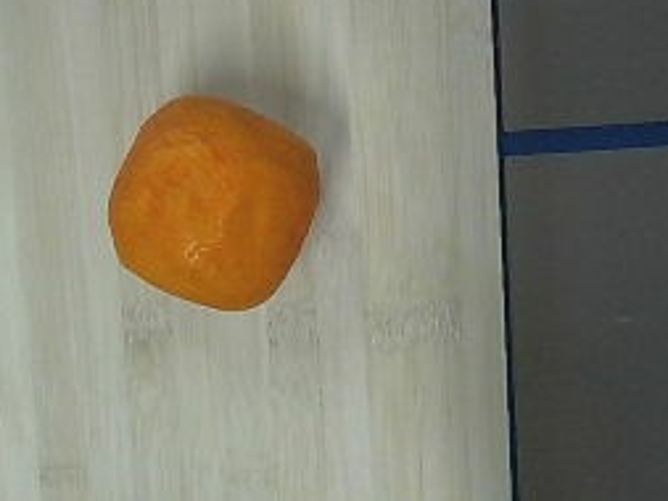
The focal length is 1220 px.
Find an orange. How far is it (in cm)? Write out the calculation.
Position in the image: (220, 185)
Endpoints: (169, 290), (257, 113)
Size in pixels = √((257 − 169)² + (290 − 113)²) = 198 px
Actual size ≈ 6.9 cm
Depth = focal length × actual size ÷ size in pixels = 1220 × 6.9 ÷ 198 = 42.5 cm
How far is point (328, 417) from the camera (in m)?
0.489
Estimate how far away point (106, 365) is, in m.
0.486
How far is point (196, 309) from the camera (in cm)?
48.2
